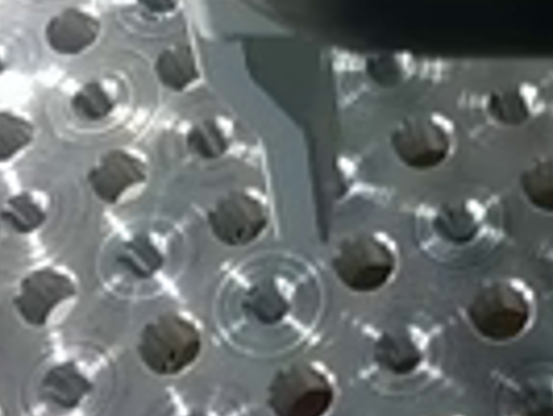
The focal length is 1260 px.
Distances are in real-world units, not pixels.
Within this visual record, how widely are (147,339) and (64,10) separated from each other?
6.0cm

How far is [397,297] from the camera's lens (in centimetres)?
17.2

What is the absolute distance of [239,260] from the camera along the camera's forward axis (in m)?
0.181

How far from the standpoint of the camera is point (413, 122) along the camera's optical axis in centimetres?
18.5

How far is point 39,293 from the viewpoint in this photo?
0.613 ft

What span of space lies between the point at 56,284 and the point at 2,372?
14 millimetres

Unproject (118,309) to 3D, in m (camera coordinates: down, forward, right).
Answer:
(0.014, 0.182, -0.022)

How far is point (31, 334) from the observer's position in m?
0.184

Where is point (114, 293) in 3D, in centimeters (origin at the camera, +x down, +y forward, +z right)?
(1.2, 18.3, -2.2)

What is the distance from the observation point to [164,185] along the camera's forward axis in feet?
0.621

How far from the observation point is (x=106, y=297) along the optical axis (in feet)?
0.601

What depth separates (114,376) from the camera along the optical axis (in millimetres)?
178

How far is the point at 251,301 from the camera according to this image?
0.583 ft

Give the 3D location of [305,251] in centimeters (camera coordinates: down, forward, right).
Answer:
(0.6, 17.9, 0.4)
